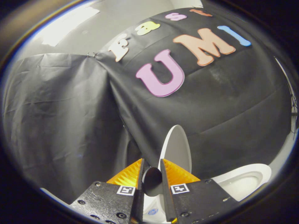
Between point column 73, row 127 and point column 124, row 83, what's the distance, in centimeters? 53.5 cm
Would you say point column 124, row 83 lies more than 110 cm from where the camera is? no
Estimate, in the real 3D scene, the distance from point column 151, row 99 to point column 174, row 101. I need it in centimeters. 15.6 cm
Tell me the distance from the viewpoint to point column 161, row 82. I need it in centimeters. 61.3 cm
